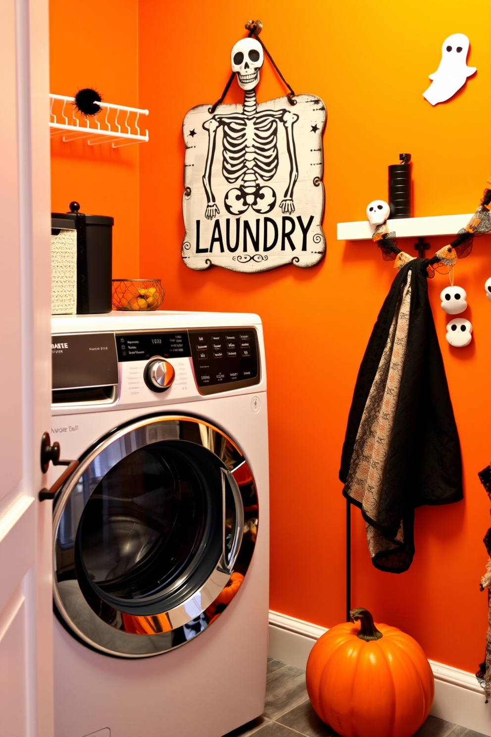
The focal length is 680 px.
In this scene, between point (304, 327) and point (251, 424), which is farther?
point (304, 327)

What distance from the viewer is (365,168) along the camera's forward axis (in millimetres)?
1944

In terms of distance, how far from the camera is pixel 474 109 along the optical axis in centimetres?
173

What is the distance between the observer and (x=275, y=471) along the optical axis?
221 cm

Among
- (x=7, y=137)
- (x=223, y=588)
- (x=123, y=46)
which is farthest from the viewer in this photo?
(x=123, y=46)

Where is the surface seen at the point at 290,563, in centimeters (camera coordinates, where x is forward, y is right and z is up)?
(219, 15, -62)

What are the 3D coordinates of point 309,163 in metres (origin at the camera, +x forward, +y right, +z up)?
(2.05, 0.19, 0.61)

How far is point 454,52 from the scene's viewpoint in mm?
1732

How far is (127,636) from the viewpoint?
1475 millimetres

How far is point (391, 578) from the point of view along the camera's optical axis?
6.38 ft

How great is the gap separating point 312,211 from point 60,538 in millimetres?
1217

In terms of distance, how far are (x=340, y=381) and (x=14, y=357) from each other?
1309 millimetres

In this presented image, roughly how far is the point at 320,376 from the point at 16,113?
54.2 inches

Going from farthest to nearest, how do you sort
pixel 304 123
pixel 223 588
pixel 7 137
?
pixel 304 123
pixel 223 588
pixel 7 137

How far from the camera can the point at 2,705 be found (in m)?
0.83

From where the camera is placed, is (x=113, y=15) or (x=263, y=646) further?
(x=113, y=15)

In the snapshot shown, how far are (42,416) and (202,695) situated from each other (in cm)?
100

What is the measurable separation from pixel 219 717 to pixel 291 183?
59.2 inches

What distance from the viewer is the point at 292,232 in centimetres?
210

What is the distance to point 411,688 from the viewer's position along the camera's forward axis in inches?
65.7

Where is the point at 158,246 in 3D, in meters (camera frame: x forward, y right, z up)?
(2.50, -0.32, 0.44)

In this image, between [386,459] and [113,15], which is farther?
[113,15]

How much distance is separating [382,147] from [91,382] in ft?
3.49
